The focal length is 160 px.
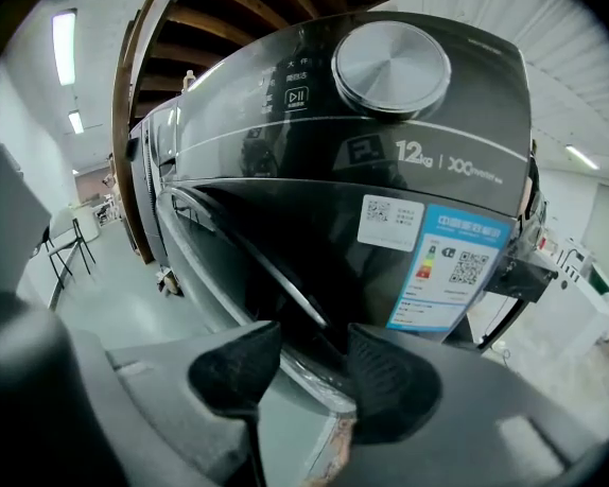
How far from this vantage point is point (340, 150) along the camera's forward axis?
8.8cm

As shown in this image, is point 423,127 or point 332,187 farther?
point 332,187

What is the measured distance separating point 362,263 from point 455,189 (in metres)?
0.077

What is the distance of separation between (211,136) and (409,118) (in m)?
0.171

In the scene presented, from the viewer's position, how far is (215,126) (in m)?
0.126

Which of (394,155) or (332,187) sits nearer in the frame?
(394,155)

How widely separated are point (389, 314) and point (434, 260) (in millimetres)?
61

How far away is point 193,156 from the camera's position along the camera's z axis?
0.527 feet

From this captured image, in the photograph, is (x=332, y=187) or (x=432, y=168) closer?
(x=432, y=168)

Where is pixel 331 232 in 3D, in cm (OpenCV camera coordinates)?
(1.9, -0.8, 11.3)

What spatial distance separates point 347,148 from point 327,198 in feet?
0.114

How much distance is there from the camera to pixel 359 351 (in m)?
0.075

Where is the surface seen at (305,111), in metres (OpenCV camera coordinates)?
(-0.001, -0.086, 0.087)

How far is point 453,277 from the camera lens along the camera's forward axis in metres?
0.084

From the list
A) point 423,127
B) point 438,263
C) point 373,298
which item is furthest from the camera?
point 373,298

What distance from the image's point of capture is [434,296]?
0.312 feet

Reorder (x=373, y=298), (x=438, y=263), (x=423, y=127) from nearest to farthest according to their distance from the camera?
(x=423, y=127) < (x=438, y=263) < (x=373, y=298)

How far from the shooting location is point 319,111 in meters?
0.083

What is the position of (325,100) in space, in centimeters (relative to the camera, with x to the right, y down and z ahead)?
(1.2, -8.8, 7.8)

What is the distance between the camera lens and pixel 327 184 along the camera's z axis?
0.101m

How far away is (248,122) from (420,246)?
0.512 ft

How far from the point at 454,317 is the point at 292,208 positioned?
167mm

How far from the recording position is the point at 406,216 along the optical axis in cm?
8.4
